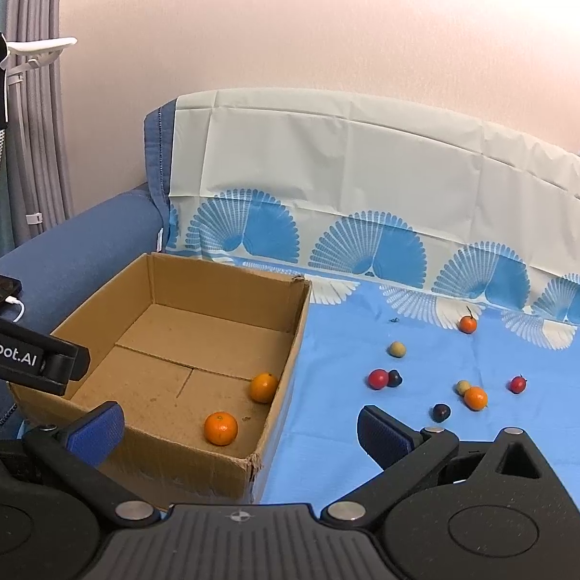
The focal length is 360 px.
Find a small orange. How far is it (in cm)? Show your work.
Location: (219, 424)
Opposite edges: (203, 428), (238, 428)
Span in the image = 238 − 203 = 35 px
True span ≈ 3.9 cm
Distance from the camera = focal length × true span ÷ span in the image = 360 × 3.9 ÷ 35 = 40.1 cm
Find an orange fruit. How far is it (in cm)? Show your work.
Location: (264, 383)
Opposite edges: (258, 402), (267, 373)
Span in the image = √((267 − 258)² + (402 − 373)²) = 30 px
True span ≈ 3.9 cm
Distance from the camera = focal length × true span ÷ span in the image = 360 × 3.9 ÷ 30 = 46.8 cm
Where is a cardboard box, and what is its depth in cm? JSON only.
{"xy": [176, 335], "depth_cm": 57.1}
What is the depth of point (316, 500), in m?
0.370
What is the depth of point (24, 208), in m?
0.836
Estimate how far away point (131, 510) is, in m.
0.057
